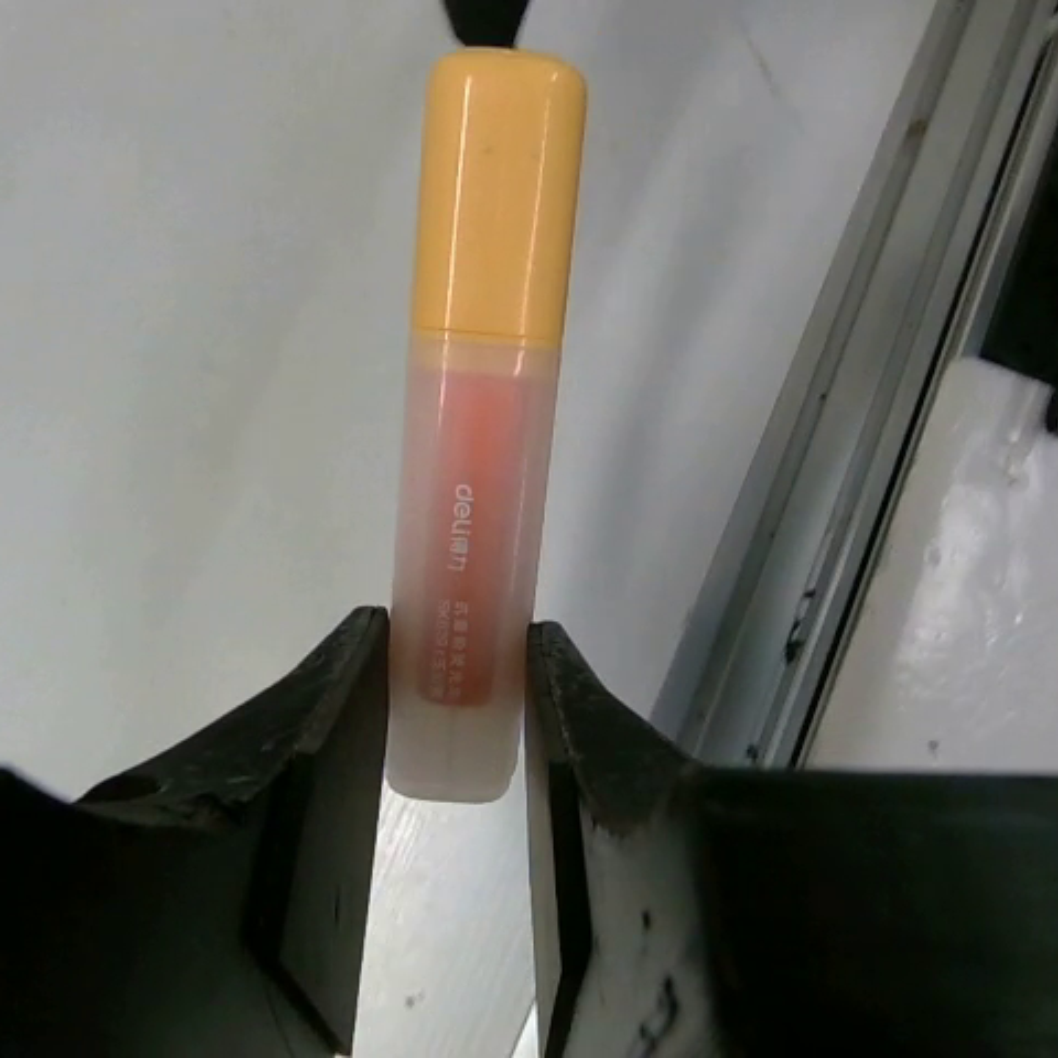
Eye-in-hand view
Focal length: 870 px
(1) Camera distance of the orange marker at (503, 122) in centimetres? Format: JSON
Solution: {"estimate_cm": 12}
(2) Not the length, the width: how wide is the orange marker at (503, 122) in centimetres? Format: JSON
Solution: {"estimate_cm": 2}
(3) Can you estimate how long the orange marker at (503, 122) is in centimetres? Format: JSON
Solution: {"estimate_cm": 12}
